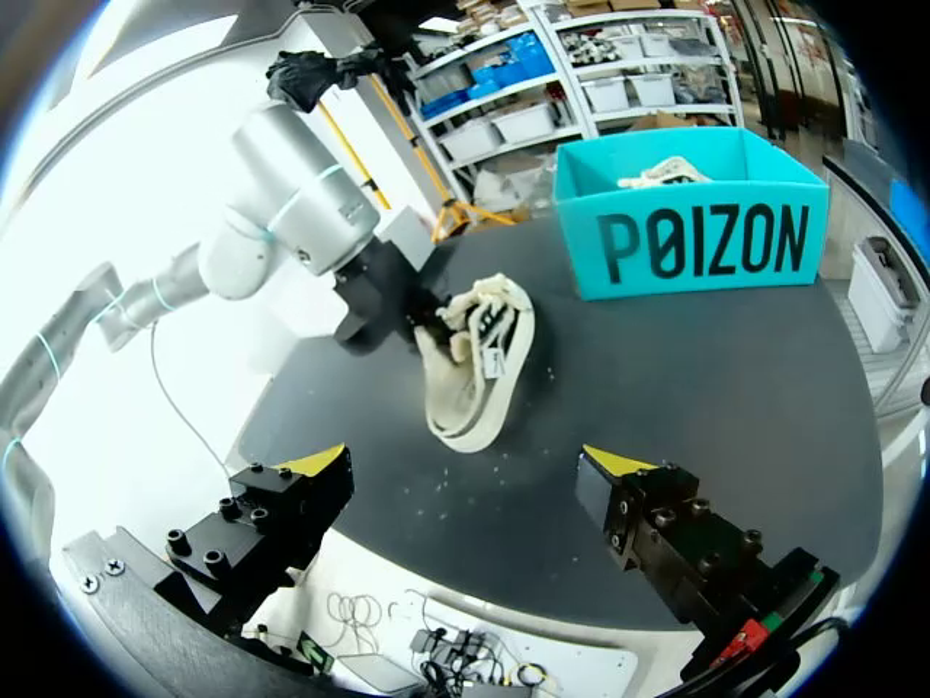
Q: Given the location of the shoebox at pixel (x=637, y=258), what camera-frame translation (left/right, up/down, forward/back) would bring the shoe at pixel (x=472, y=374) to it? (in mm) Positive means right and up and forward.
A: [+204, +143, -35]
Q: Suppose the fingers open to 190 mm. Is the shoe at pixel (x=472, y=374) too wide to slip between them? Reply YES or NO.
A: NO
